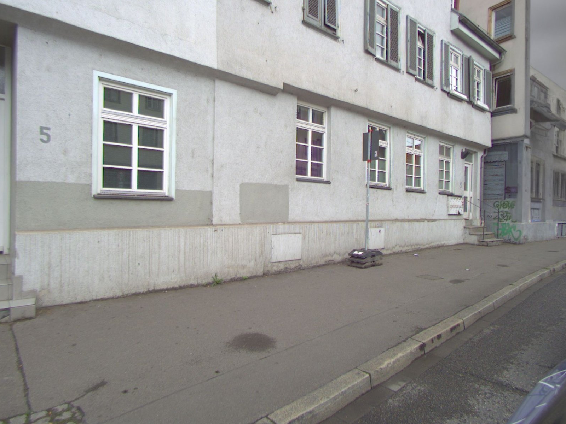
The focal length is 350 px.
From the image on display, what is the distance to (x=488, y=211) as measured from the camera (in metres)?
14.7

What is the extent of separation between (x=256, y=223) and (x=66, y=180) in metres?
3.15

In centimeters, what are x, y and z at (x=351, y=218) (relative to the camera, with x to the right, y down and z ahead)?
(166, 15, 858)

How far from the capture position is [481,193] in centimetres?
1393

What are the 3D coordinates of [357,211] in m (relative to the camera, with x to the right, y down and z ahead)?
(1.84, -0.01, 8.75)

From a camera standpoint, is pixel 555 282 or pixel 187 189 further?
pixel 555 282

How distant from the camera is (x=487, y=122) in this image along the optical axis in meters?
13.5

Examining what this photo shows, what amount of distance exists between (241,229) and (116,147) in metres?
2.41

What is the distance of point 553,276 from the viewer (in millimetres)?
7890

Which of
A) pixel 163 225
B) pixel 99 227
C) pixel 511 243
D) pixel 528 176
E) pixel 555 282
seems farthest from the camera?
pixel 528 176

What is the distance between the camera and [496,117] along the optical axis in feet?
47.0

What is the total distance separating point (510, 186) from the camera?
1401 cm

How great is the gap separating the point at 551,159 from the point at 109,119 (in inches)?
644

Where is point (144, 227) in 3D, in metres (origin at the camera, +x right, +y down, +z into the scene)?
(-2.06, 0.23, 5.12)

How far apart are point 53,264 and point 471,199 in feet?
45.5

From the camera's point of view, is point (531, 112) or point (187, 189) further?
point (531, 112)

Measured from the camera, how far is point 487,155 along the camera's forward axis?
578 inches

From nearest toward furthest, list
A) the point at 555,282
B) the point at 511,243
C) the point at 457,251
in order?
1. the point at 555,282
2. the point at 457,251
3. the point at 511,243

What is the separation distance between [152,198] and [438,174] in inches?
371

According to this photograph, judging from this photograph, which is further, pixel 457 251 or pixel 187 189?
pixel 457 251

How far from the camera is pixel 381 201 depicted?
9455mm

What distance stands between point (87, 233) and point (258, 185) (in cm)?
304

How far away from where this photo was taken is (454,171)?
495 inches
